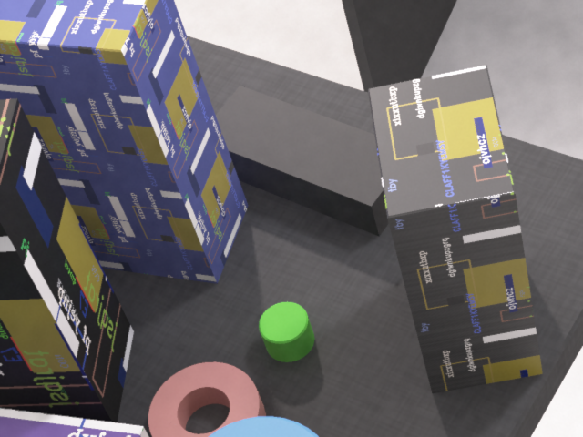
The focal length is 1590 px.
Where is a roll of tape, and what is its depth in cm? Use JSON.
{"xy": [200, 393], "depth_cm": 94.2}
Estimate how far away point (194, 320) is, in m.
0.993
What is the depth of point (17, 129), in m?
0.828
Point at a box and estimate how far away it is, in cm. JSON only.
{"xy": [456, 228], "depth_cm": 80.7}
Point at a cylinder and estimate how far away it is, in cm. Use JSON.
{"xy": [286, 331], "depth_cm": 94.6}
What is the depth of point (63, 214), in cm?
88.6
